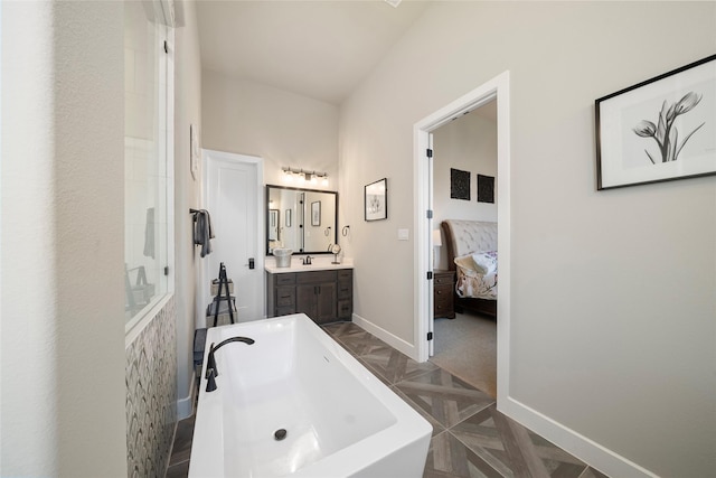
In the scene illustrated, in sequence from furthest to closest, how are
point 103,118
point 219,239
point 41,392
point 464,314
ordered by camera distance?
point 464,314 > point 219,239 > point 103,118 > point 41,392

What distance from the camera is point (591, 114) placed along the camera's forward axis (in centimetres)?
132

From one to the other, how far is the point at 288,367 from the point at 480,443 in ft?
4.32

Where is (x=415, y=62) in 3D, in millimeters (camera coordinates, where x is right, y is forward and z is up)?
(565, 2459, 1734)

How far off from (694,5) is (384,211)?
223 centimetres

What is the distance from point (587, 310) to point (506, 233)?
1.96 feet

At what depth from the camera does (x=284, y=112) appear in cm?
360

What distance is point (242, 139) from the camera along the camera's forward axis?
334cm

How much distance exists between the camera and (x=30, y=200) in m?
0.29

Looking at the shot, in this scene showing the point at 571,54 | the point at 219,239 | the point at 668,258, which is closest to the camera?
the point at 668,258

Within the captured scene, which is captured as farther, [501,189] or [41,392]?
[501,189]

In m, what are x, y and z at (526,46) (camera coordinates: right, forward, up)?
(1.07, 1.59, 1.22)

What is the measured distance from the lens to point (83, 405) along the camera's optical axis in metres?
0.35

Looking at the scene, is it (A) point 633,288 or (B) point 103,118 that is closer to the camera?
(B) point 103,118

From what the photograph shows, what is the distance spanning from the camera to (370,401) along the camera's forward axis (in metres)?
1.10

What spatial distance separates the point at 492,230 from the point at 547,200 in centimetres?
312

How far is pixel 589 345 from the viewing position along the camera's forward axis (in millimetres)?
1337

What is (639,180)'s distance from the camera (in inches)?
45.8

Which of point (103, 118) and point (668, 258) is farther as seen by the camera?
point (668, 258)

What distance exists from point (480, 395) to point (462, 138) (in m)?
3.81

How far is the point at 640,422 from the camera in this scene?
3.85ft

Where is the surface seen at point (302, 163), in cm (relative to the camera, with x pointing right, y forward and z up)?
(-82, 372, 111)

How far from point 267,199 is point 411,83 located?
2256 millimetres
